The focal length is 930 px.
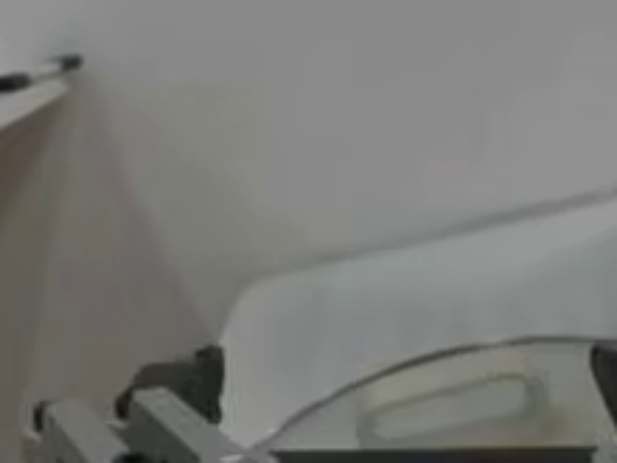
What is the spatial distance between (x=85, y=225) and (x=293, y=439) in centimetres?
36.4

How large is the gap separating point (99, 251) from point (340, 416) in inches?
14.19

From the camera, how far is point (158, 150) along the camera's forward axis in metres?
0.793

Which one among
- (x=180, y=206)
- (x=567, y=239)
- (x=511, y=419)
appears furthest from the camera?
(x=180, y=206)

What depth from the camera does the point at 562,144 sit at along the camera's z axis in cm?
73.9

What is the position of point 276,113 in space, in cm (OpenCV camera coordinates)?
(-2.6, -9.8, 76.5)

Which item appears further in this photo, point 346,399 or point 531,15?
point 531,15

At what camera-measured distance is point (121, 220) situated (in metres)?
0.820

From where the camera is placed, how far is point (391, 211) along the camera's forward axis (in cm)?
78.1

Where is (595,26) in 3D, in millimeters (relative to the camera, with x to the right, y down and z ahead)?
(225, -160, 702)

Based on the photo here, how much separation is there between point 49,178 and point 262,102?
20.3 centimetres

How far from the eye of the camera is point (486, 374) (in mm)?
424

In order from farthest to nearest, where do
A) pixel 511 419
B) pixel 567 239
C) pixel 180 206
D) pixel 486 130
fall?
pixel 180 206, pixel 486 130, pixel 567 239, pixel 511 419

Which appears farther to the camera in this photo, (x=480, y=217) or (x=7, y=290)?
(x=7, y=290)

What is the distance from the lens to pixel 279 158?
0.779 meters

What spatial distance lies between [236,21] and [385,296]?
0.252 metres

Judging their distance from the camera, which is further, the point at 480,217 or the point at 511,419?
the point at 480,217

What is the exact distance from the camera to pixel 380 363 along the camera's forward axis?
594mm

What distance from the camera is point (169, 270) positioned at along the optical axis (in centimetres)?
83.0

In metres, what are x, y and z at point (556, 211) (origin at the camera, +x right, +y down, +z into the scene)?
(0.203, -0.017, 0.748)

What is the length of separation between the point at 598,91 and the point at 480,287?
0.637 feet

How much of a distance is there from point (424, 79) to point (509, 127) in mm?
79

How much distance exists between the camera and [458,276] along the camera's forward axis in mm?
687
